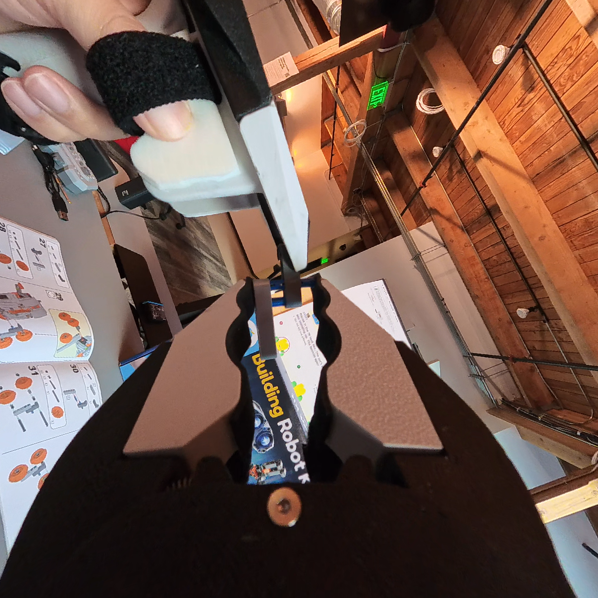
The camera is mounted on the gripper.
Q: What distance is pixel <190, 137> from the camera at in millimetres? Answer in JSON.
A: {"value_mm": 111}
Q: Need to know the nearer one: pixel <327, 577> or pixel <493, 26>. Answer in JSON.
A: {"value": "pixel <327, 577>"}
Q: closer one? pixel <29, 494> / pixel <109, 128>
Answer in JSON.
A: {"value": "pixel <109, 128>"}
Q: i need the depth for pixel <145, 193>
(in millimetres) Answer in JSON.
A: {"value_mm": 643}
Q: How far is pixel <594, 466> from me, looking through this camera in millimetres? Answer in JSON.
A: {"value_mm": 2640}
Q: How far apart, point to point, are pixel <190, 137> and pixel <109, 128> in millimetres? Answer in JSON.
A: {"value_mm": 45}
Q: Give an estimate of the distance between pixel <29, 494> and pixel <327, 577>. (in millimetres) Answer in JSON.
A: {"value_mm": 342}
